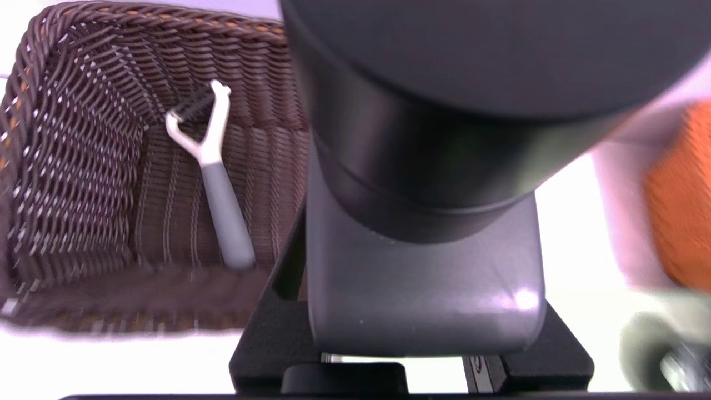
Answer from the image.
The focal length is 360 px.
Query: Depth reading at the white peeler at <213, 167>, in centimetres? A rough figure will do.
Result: approximately 28 centimeters
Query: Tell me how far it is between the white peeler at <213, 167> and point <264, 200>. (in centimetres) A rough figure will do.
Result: approximately 5 centimeters
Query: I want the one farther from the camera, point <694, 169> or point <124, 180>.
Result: point <694, 169>
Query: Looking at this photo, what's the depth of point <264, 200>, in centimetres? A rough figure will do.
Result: approximately 31 centimeters
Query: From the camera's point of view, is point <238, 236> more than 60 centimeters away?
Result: no
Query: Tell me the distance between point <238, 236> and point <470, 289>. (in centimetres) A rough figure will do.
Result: approximately 23 centimeters
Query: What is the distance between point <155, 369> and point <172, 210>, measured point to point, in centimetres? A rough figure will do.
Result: approximately 12 centimeters
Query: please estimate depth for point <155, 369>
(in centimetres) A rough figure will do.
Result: approximately 27 centimeters
